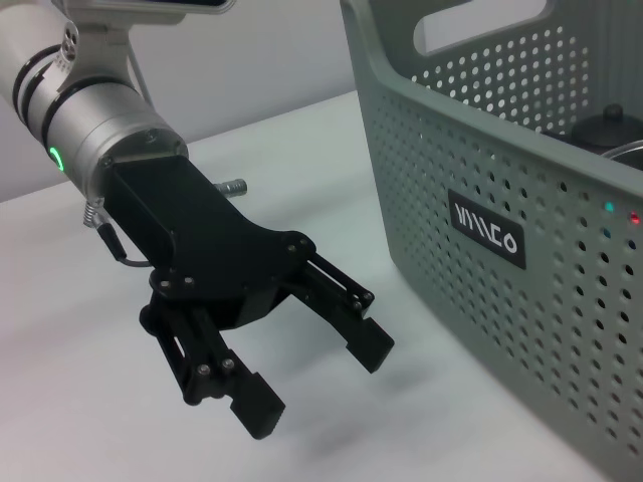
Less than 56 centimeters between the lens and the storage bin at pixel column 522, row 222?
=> Yep
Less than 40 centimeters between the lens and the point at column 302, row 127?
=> Nope
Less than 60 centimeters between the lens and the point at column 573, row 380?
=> Yep
